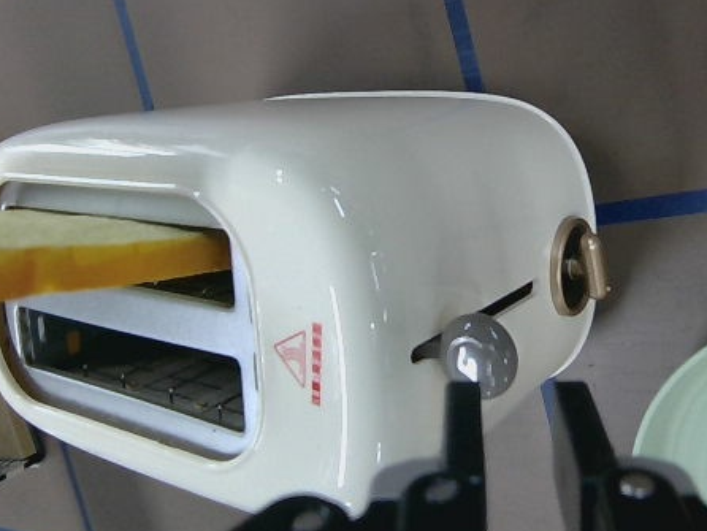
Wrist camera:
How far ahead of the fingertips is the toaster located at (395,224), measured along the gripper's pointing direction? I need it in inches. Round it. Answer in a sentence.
The toaster located at (395,224) lies ahead of the gripper tips, along the gripper axis, by 2 in.

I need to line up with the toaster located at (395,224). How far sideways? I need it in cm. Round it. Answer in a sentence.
The off-center distance of the toaster located at (395,224) from the gripper centerline is 3 cm to the left.

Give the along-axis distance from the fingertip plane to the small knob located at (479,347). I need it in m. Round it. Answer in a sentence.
Along the tool axis, the small knob located at (479,347) sits beyond the tool tip by 0.04 m.

